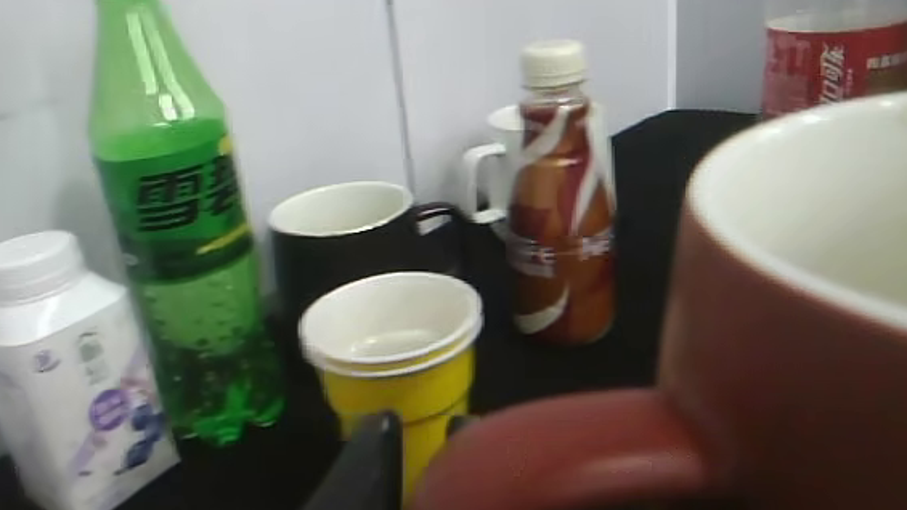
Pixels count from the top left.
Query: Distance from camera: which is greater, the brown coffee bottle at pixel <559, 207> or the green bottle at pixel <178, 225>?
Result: The brown coffee bottle.
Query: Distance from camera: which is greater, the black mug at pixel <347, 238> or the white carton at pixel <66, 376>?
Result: The black mug.
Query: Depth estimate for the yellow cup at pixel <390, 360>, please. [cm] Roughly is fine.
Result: 29 centimetres.
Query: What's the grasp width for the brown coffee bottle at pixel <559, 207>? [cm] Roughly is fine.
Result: 6 centimetres.
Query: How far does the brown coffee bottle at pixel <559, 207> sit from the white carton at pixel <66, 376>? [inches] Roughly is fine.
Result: 10 inches.
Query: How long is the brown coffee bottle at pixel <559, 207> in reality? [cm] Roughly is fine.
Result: 16 centimetres.
